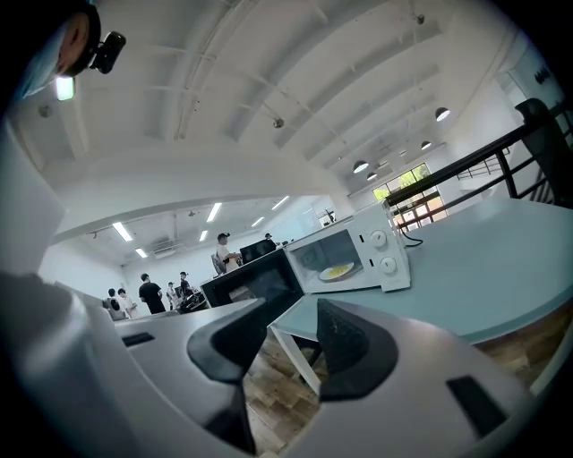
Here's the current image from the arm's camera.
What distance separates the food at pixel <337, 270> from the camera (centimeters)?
Close to 54.5 centimeters.
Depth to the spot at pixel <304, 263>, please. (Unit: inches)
I'd estimate 26.5 inches.
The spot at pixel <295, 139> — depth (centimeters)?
Estimated at 340.2 centimeters.
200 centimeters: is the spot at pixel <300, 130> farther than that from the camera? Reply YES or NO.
YES
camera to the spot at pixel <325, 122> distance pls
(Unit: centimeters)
Close to 307.9 centimeters.
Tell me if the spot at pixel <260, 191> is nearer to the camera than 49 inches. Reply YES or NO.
NO
